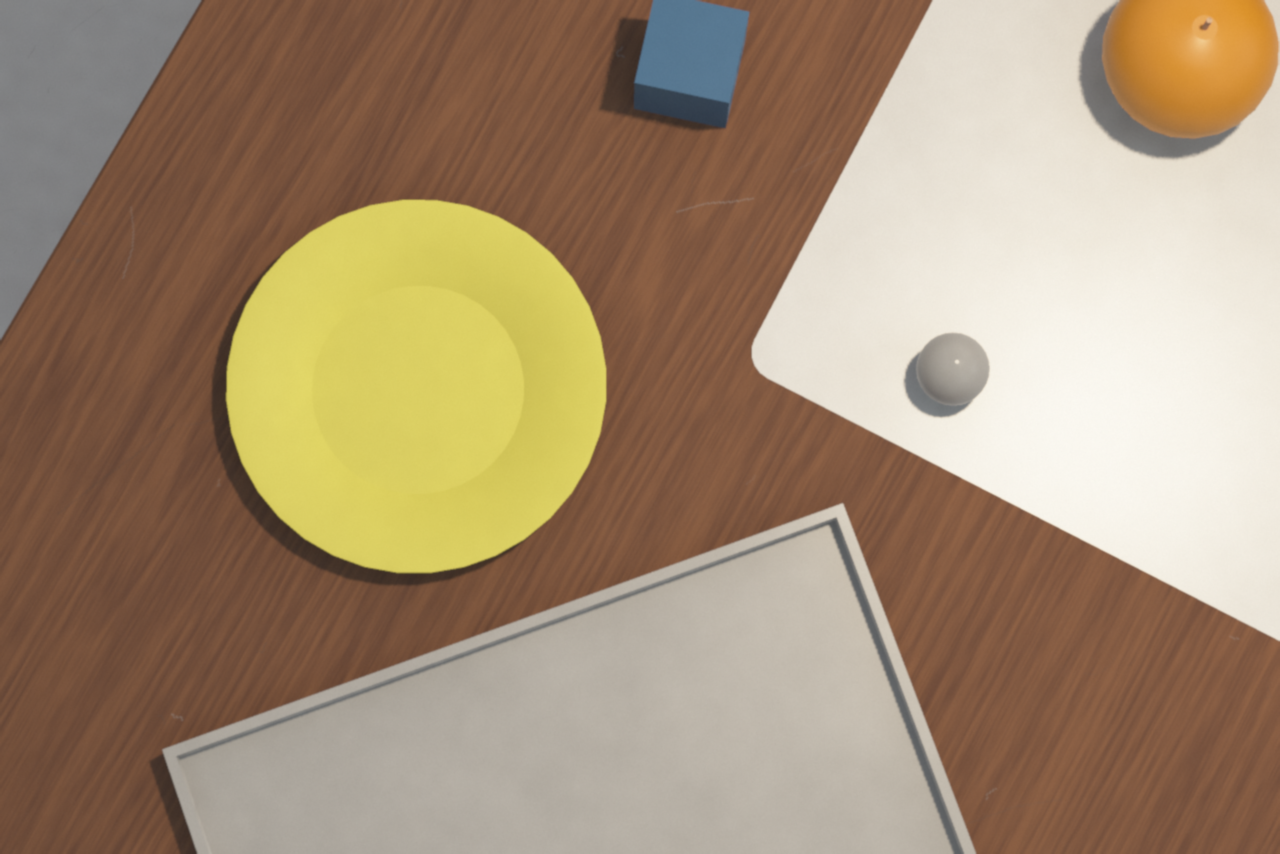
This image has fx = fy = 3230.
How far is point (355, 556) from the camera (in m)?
1.358
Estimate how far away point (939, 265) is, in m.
1.397
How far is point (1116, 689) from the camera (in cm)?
136.7
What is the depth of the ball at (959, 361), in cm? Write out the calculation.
Actual size ≈ 3.0 cm
Edges: (927, 394), (978, 343)
Apparent size = √((978 − 927)² + (394 − 343)²) = 72 px
Depth = focal length × actual size / apparent size = 3230 × 3.0 / 72 = 134.6 cm
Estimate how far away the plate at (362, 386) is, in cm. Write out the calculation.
Actual size ≈ 16.0 cm
Edges: (227, 386), (605, 386)
Apparent size = 605 − 227 = 378 px
Depth = focal length × actual size / apparent size = 3230 × 16.0 / 378 = 136.7 cm
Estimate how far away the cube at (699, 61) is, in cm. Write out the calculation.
Actual size ≈ 4.2 cm
Edges: (642, 49), (738, 70)
Apparent size = √((738 − 642)² + (70 − 49)²) = 98 px
Depth = focal length × actual size / apparent size = 3230 × 4.2 / 98 = 138.4 cm
